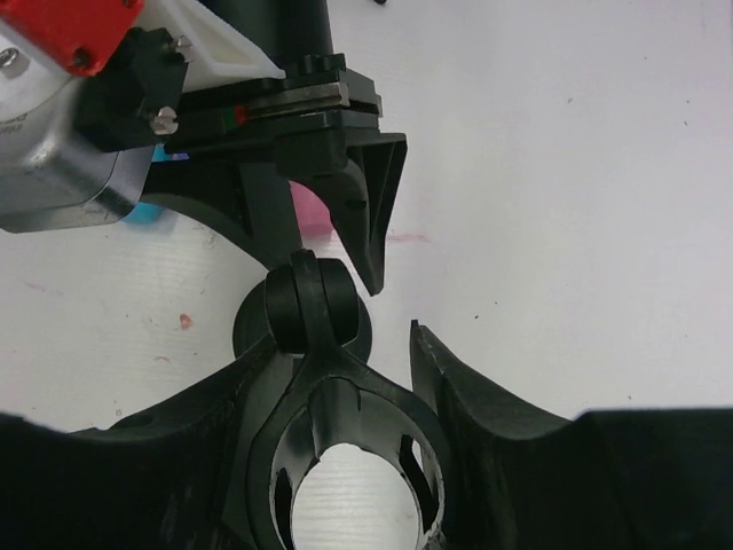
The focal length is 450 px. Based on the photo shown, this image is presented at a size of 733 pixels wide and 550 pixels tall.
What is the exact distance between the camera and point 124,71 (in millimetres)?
88

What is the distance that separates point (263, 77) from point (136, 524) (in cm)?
11.4

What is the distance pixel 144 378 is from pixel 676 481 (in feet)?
1.293

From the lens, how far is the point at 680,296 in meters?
0.444

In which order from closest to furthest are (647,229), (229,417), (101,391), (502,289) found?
(229,417) < (101,391) < (502,289) < (647,229)

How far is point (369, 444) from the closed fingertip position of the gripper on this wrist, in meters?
0.048

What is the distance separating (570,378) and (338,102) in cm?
37.2

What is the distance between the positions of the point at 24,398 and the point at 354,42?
0.421 meters

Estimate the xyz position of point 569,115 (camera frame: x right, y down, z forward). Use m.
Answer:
(0.205, -0.166, 0.458)

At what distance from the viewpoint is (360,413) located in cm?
9.7

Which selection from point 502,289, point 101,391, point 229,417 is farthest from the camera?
point 502,289

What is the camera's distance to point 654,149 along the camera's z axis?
46.6cm

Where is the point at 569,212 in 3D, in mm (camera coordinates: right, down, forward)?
(197, -64, 440)

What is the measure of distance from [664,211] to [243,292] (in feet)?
1.393

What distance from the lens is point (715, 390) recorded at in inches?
17.05

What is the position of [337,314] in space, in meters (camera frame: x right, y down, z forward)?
(-0.007, 0.008, 0.098)

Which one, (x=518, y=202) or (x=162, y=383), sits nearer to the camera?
(x=162, y=383)

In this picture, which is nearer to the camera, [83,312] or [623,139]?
[83,312]

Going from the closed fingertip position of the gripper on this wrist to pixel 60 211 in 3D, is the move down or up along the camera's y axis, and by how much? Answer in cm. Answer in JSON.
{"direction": "up", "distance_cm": 3.4}

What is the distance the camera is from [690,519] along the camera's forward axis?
29 mm

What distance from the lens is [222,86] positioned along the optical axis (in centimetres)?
13.0

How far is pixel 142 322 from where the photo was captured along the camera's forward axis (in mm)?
368

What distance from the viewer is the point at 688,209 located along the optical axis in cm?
46.1

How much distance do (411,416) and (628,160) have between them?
1.562 ft

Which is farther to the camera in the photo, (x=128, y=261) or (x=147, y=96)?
(x=128, y=261)

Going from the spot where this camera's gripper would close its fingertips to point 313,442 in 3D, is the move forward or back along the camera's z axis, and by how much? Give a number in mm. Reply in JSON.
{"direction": "back", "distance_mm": 49}

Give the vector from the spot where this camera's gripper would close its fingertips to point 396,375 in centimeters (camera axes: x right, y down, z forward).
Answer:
(3.0, 6.5, 24.2)
